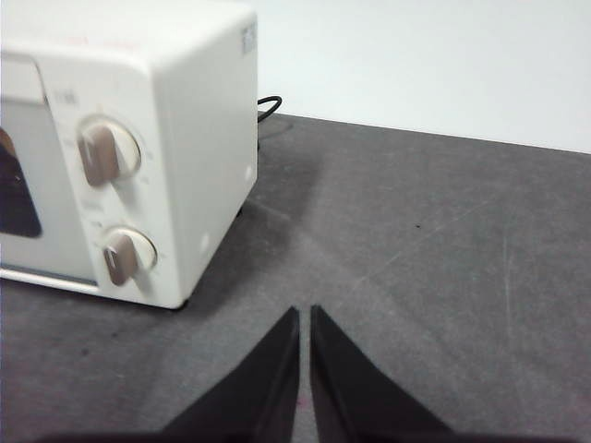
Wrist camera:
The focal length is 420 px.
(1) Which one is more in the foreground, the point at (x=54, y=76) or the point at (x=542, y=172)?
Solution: the point at (x=54, y=76)
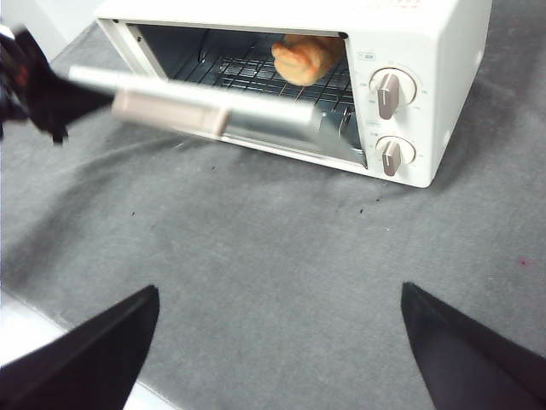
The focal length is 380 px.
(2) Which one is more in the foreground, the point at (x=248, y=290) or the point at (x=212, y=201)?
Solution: the point at (x=248, y=290)
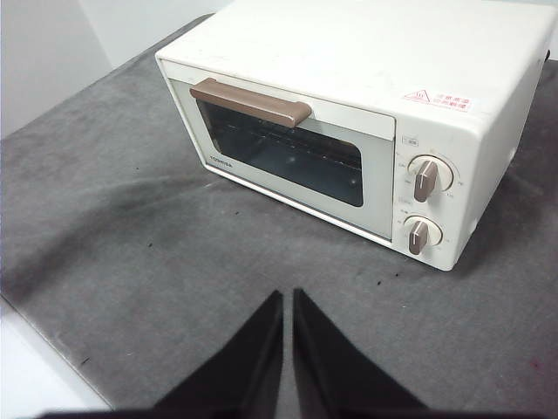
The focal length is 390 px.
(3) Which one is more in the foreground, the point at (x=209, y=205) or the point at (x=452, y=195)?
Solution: the point at (x=452, y=195)
